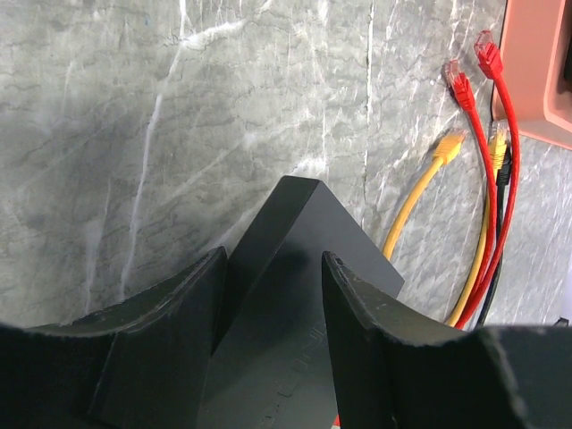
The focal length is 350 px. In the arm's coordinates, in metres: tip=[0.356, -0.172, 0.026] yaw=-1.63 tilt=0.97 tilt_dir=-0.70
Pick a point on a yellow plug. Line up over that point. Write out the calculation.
Yellow plug: pixel (448, 149)
Going straight down, the gripper lands at: (270, 258)
Offset right in the image ≈ 0.156 m
Offset up in the image ≈ 0.049 m
Image right, in the arm's axes = (cos(yaw), sin(yaw)) = (cos(-1.63), sin(-1.63)) = (-0.059, -0.998)
Image up, in the arm's axes = (-sin(yaw), cos(yaw)) = (0.998, -0.059)
Move = offset right * image right + offset up * image up = 0.156 * (-0.059, -0.998) + 0.049 * (0.998, -0.059) = (0.040, -0.159) m
Target = tip + move = (0.356, -0.172) + (0.040, -0.159) = (0.396, -0.331) m
Distance to move = sqrt(0.040^2 + (-0.159)^2) = 0.164 m
Lined up already (within 0.02 m)? 0.164 >= 0.02, so no
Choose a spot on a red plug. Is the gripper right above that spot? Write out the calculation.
Red plug: pixel (487, 51)
Going straight down, the gripper lands at: (270, 258)
Offset right in the image ≈ 0.207 m
Offset up in the image ≈ 0.124 m
Image right, in the arm's axes = (cos(yaw), sin(yaw)) = (cos(-1.63), sin(-1.63)) = (-0.059, -0.998)
Image up, in the arm's axes = (-sin(yaw), cos(yaw)) = (0.998, -0.059)
Move = offset right * image right + offset up * image up = 0.207 * (-0.059, -0.998) + 0.124 * (0.998, -0.059) = (0.112, -0.214) m
Target = tip + move = (0.356, -0.172) + (0.112, -0.214) = (0.468, -0.386) m
Distance to move = sqrt(0.112^2 + (-0.214)^2) = 0.242 m
Lined up (within 0.02 m)? 0.242 >= 0.02, so no
